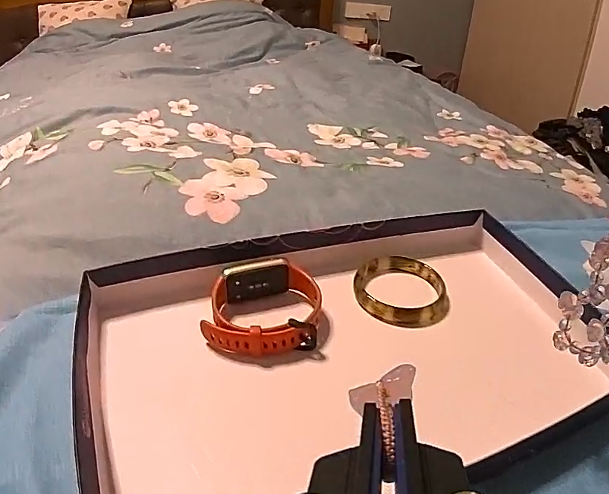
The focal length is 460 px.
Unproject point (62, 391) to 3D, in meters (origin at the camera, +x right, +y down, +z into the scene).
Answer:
(-0.137, 0.074, 0.219)

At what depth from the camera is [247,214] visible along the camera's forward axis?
1.640 ft

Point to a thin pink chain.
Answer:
[388, 425]

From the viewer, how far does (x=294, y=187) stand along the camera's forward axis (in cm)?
56.2

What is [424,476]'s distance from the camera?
8.4 centimetres

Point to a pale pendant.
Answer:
(384,382)

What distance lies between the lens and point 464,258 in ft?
1.112

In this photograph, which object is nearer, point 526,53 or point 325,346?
point 325,346

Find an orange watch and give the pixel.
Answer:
[264,313]

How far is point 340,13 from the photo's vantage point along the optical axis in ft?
7.073

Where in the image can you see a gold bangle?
[399,291]

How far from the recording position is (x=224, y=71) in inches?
49.18

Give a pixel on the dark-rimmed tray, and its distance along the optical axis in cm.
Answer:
[85, 369], 21.1 cm

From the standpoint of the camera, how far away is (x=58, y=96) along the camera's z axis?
34.07 inches

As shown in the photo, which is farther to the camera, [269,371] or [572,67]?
[572,67]

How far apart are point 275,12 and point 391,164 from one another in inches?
61.62

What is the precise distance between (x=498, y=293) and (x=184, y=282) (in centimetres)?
21.5

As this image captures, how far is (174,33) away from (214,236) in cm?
145.8

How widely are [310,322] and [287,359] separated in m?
0.025

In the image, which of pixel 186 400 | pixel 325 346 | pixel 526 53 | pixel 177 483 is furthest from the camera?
pixel 526 53

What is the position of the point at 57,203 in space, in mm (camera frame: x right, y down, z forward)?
(-290, -57, 479)

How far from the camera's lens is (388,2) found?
7.136 ft
